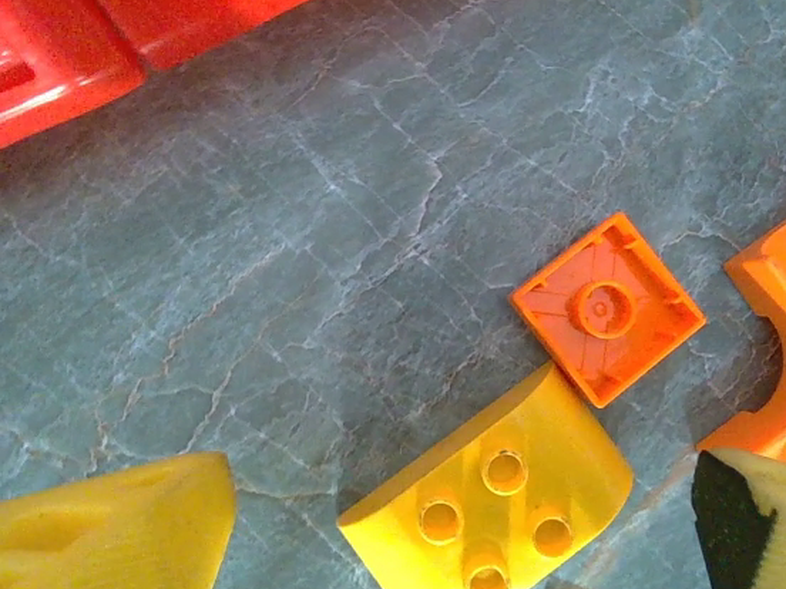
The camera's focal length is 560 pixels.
[INFO] distance, fingertips to the yellow lego @ (520,488): 1 inch
[INFO] distance, fingertips to the orange square brick @ (605,308): 2 inches
